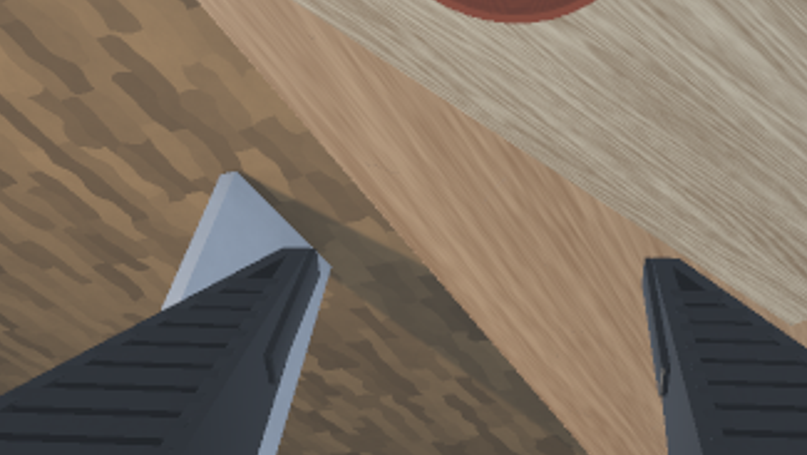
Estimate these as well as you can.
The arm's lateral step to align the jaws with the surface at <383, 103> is 7.1 cm to the left.
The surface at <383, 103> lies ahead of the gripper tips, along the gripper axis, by 25.7 cm.
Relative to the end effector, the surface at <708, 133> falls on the right.
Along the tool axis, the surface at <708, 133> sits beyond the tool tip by 25.0 cm.
